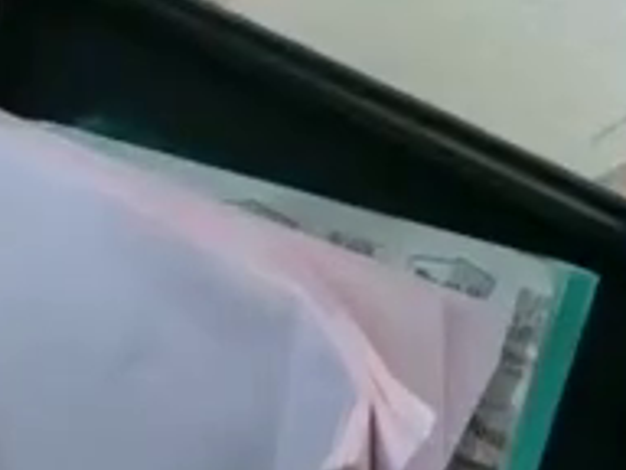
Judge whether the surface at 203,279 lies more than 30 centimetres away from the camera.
No
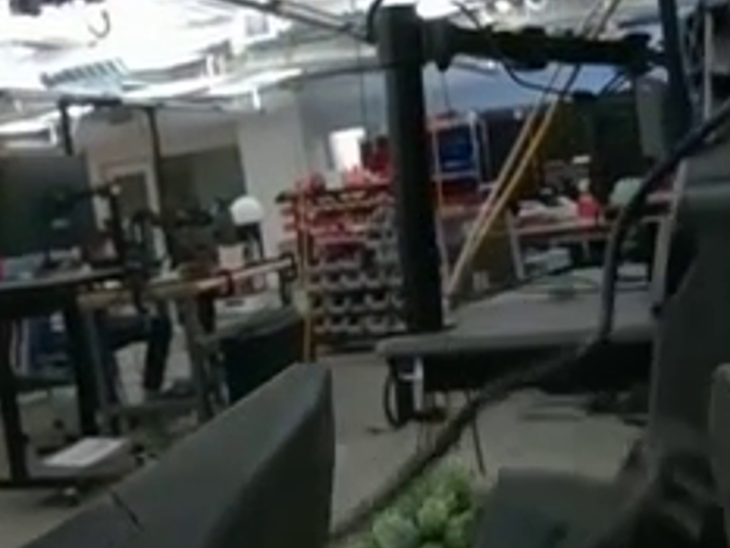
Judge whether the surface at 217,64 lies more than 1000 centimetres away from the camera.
No
